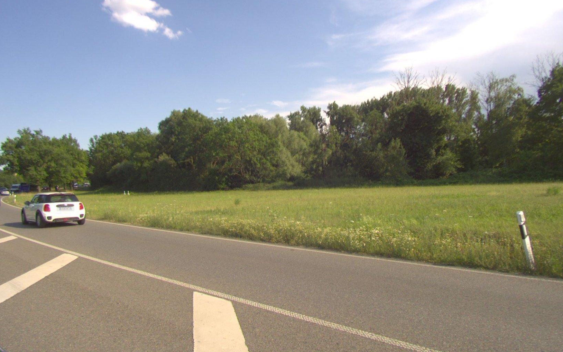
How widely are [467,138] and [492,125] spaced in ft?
14.4

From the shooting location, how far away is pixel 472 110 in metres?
62.3

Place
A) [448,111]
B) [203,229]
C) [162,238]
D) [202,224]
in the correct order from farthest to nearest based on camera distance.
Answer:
[448,111], [202,224], [203,229], [162,238]

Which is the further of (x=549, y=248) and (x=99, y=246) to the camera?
(x=99, y=246)

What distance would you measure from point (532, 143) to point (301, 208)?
39.1 meters

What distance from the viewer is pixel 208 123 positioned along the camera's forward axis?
70.2 metres

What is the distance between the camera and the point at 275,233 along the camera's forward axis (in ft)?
32.6

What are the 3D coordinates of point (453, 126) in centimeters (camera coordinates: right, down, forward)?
(2308, -647, 4701)

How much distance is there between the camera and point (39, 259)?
758cm

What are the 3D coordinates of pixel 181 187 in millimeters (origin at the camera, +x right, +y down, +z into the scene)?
(-21387, 2524, 73578)

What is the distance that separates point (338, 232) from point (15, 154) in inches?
3645

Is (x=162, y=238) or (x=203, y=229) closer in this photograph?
(x=162, y=238)

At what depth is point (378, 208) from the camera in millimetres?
13724

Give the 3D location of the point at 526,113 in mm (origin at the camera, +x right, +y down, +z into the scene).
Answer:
(30780, -7656, 44100)

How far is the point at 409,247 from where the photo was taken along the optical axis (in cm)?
752

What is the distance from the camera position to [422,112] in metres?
49.7

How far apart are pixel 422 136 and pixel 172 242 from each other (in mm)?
47052

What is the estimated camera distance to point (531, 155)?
38043mm

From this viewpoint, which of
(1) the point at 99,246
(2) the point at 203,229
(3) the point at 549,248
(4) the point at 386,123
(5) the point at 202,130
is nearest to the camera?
(3) the point at 549,248

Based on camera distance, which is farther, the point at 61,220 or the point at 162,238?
the point at 61,220

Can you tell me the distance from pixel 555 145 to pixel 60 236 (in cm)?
4461

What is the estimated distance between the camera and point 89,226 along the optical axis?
46.1 ft

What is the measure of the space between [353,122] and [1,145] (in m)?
78.1
